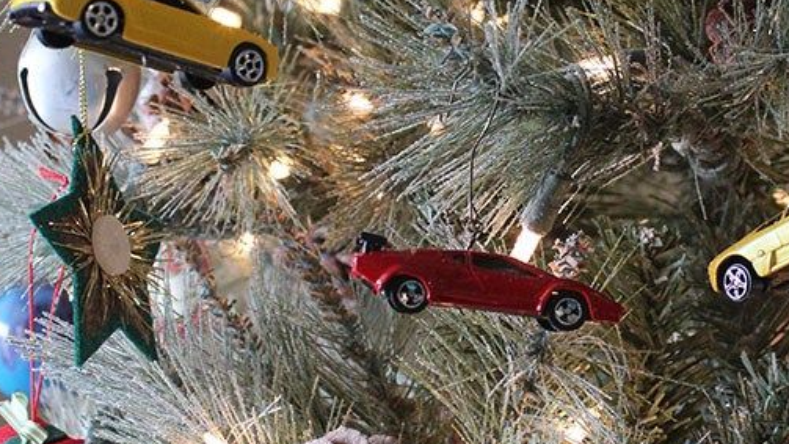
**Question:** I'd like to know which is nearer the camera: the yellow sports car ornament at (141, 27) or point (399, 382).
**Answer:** the yellow sports car ornament at (141, 27)

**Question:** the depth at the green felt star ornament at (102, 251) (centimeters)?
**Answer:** ~63.1 cm

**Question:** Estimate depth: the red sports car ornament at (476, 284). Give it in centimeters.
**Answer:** ~63.6 cm

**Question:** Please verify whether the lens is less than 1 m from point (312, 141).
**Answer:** yes

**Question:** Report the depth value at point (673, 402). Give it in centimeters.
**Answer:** ~71.7 cm

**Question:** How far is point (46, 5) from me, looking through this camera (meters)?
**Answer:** ~0.602 m

